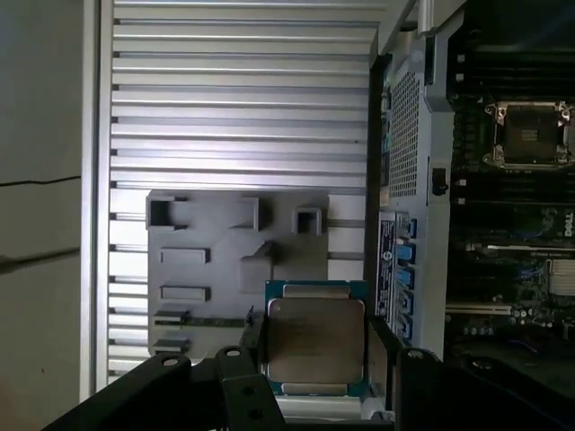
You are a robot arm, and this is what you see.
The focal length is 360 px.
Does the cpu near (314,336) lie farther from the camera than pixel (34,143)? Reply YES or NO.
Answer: NO
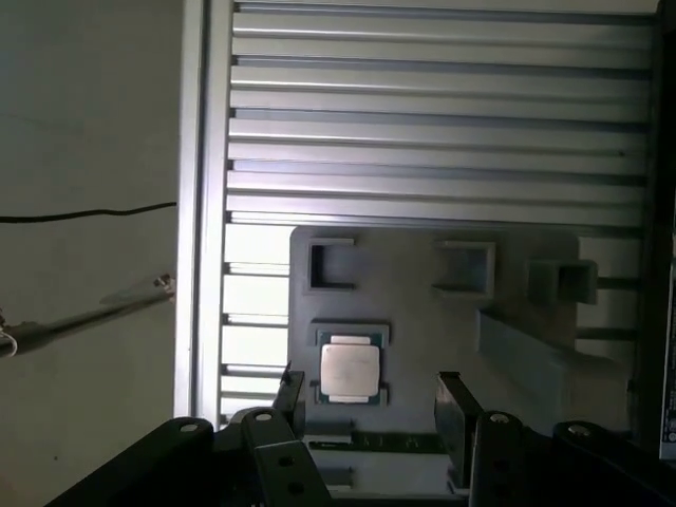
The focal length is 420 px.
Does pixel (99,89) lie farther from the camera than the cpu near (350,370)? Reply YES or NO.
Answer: YES
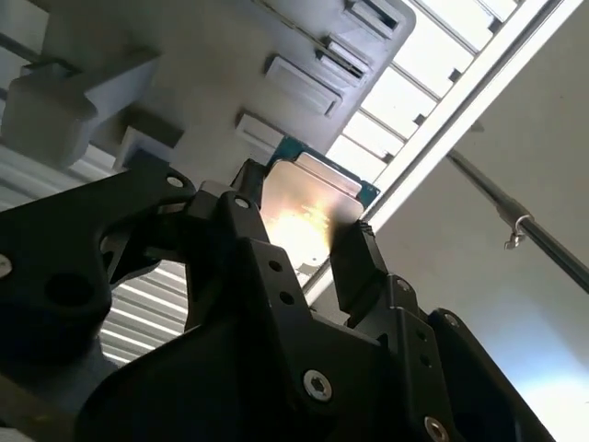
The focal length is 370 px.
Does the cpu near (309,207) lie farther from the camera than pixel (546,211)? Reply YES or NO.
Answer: NO
